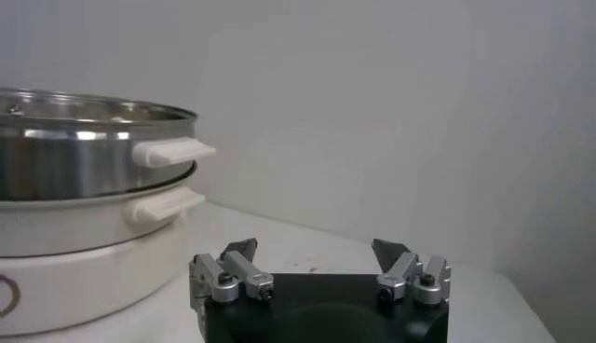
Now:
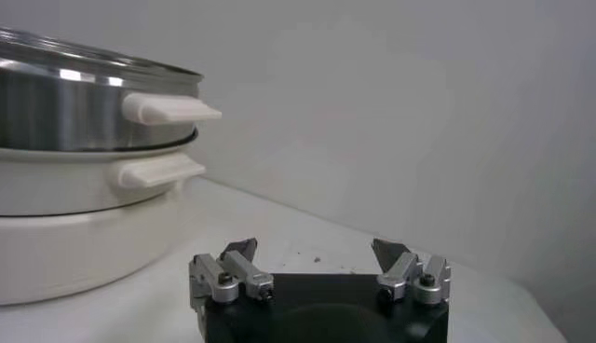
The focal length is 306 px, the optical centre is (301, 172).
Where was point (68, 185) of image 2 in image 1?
[90, 226]
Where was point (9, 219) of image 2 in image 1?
[44, 259]
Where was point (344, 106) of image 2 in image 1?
[330, 124]
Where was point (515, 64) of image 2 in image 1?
[482, 74]
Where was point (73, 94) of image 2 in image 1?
[89, 151]
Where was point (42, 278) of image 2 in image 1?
[73, 306]
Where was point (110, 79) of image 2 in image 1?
[119, 134]
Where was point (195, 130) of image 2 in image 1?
[193, 163]
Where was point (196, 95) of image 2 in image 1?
[193, 135]
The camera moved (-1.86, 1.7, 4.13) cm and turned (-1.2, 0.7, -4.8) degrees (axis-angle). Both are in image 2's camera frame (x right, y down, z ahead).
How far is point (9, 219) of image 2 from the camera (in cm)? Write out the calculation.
Same point in image 1: (44, 259)
Lens distortion: small
With the camera's turn undone = (44, 259) rotated by (1.2, -0.7, 4.8) degrees = (33, 231)
Parallax in x = 33 - 9 = 24 px
Pixels from centre = 33 - 301 = -268 px
Depth = (focal length * move right - pixels from centre * move ahead) / parallax = (306 * (-1.86) - (-268) * 4.13) / 24 = (-569.16 - (-1106.84)) / 24 = 537.68 / 24 = 22.4 cm
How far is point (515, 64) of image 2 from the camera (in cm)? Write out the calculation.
Same point in image 1: (482, 74)
Lens distortion: small
With the camera's turn undone = (482, 74) rotated by (1.2, -0.7, 4.8) degrees = (486, 83)
Parallax in x = 486 - 515 = -29 px
Pixels from centre = 486 - 301 = 185 px
Depth = (focal length * move right - pixels from centre * move ahead) / parallax = (306 * (-1.86) - 185 * 4.13) / (-29) = (-569.16 - 764.05) / (-29) = -1333.21 / (-29) = 46.0 cm
